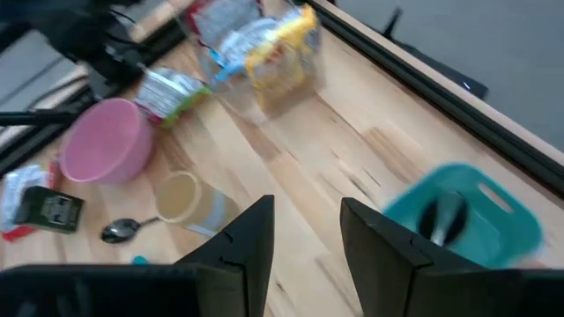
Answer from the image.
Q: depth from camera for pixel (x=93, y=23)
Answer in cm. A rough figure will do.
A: approximately 50 cm
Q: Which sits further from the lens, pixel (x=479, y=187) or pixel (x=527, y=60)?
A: pixel (x=527, y=60)
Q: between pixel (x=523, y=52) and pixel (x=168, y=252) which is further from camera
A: pixel (x=523, y=52)
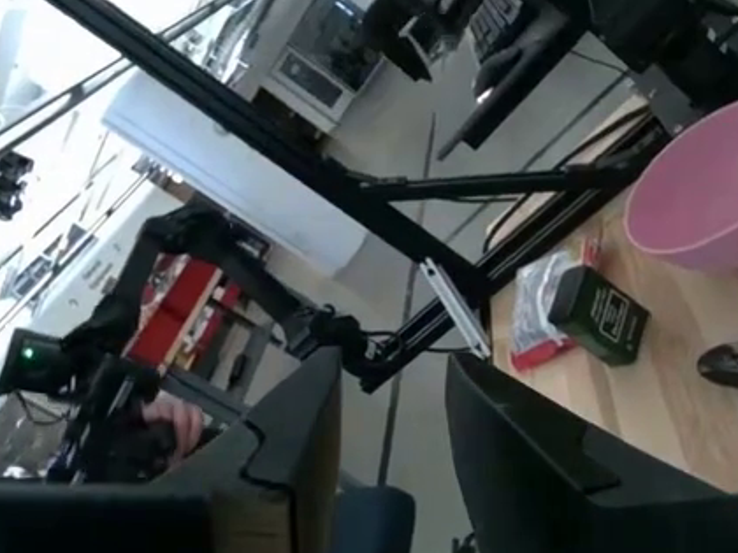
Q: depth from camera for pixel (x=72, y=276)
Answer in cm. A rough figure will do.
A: approximately 433 cm
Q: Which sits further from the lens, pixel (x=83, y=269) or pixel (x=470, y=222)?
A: pixel (x=83, y=269)
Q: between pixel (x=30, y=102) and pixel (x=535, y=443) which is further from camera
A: pixel (x=30, y=102)
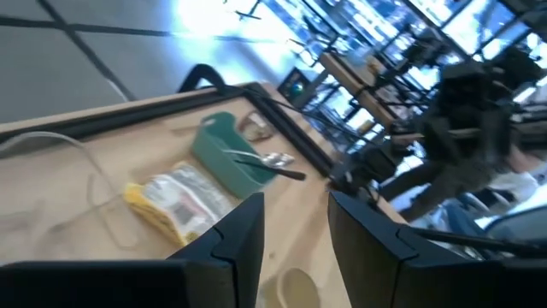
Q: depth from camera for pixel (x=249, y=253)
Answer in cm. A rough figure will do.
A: approximately 7 cm
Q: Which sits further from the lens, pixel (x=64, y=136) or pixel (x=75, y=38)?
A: pixel (x=75, y=38)
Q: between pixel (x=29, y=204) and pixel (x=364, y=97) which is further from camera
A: pixel (x=364, y=97)
